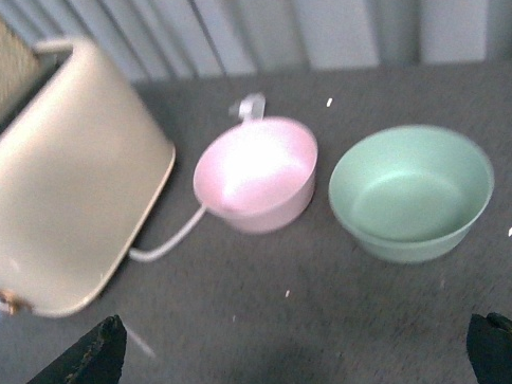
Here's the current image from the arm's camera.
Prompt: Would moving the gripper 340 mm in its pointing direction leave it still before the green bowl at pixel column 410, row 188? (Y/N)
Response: N

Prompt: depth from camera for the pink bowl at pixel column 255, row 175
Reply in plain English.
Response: I'd say 430 mm.

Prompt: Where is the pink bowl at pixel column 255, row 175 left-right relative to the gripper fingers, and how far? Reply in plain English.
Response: 4 mm left or so.

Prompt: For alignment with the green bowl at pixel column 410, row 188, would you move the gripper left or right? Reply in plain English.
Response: Right!

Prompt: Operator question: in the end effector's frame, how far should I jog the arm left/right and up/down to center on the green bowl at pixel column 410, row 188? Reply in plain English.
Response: You'd move 130 mm right and 82 mm down.

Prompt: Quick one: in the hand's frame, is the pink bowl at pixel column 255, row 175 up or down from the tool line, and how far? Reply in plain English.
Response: The gripper should go 97 mm down.

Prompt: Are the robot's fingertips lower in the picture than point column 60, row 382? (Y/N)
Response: N.

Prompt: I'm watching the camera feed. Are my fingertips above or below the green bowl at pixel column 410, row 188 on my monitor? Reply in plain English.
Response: The fingertips appear below the green bowl at pixel column 410, row 188 in the image.

